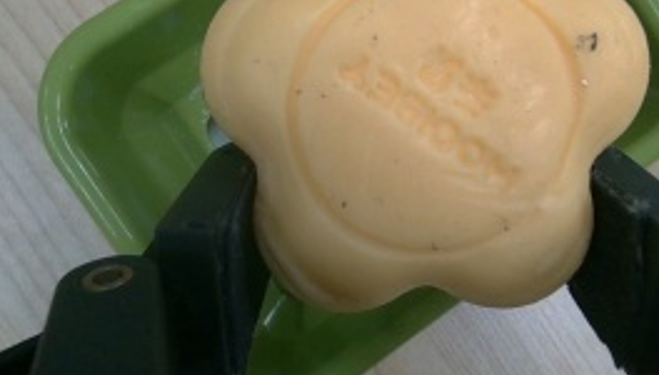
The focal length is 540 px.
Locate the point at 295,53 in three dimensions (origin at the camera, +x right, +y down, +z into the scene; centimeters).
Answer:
(-0.4, -1.6, 6.7)

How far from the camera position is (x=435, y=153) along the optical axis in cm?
6.5

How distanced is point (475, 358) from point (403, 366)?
20 millimetres

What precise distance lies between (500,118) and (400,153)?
13 mm

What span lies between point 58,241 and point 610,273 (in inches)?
5.18

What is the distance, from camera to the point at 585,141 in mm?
69

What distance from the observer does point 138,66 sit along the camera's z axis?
4.84 inches

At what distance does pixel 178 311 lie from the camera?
0.231 ft

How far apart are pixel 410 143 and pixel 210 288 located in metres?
0.030

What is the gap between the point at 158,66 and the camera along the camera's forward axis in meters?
0.128

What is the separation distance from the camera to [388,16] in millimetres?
64

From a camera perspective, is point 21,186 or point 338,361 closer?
point 338,361

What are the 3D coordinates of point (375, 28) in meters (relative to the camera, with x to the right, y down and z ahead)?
(0.006, -0.019, 0.064)

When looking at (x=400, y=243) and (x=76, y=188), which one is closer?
(x=400, y=243)

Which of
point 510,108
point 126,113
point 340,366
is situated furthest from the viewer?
point 126,113

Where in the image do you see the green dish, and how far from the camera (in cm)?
[103,128], 11.8 cm

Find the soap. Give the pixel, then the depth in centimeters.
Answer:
(428, 91), 6.4 centimeters

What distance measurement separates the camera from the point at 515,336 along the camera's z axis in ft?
0.491

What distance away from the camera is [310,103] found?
0.067m
